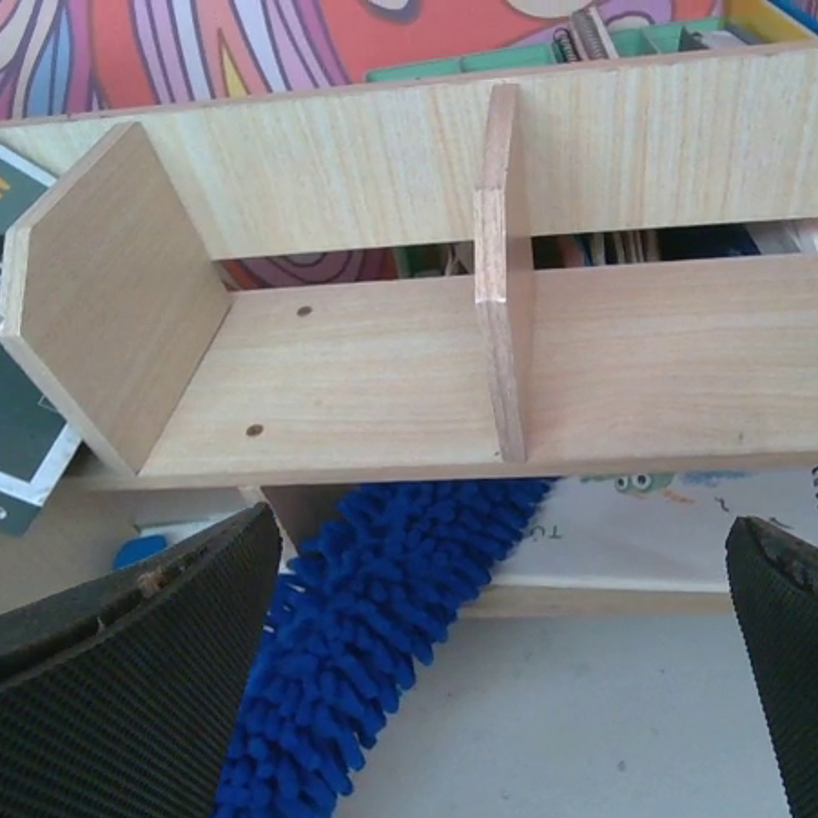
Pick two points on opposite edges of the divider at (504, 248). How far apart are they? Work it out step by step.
Actual size ~ 16.9 cm
Opposite edges: (501, 84), (508, 461)
Size in pixels = sqrt((508 - 501)**2 + (461 - 84)**2) = 377 px
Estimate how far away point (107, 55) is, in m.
0.586
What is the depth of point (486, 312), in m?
0.258
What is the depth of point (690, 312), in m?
0.372
